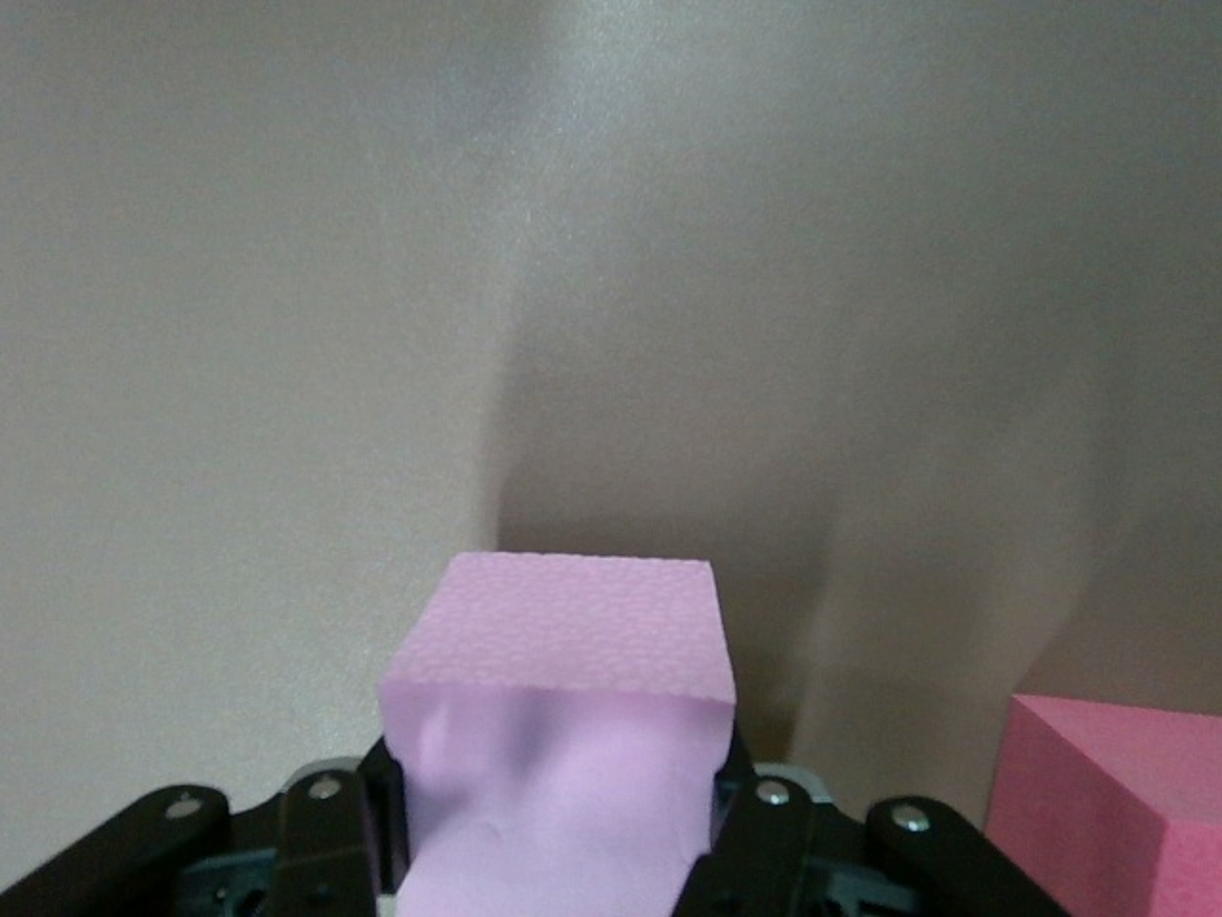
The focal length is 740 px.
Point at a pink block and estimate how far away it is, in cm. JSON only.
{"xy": [558, 692], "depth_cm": 12.1}
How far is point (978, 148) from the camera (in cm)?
17.4
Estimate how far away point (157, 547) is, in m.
0.20
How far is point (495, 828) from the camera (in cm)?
12.7
